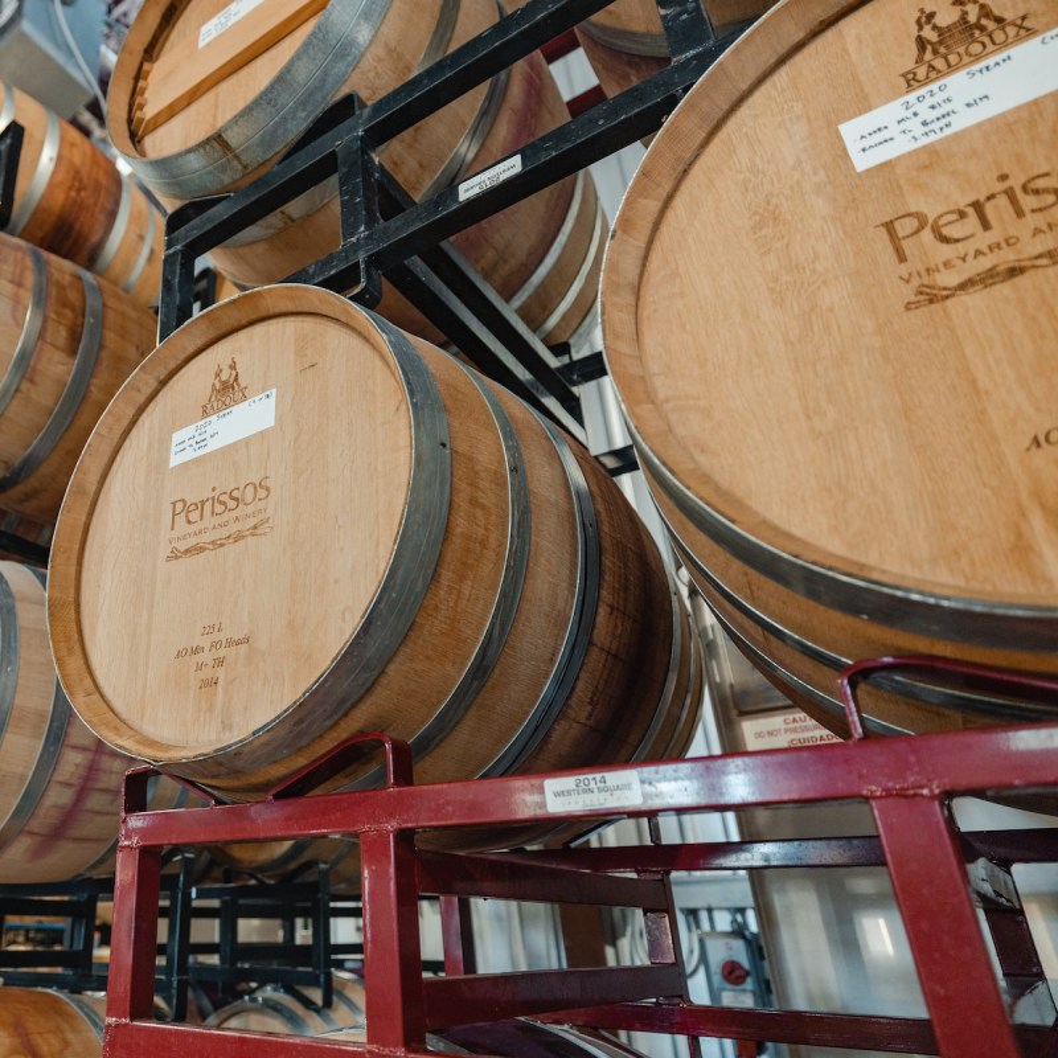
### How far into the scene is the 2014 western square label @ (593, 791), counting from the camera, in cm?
115.7 centimeters

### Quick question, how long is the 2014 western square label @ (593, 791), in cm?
11.2 centimeters

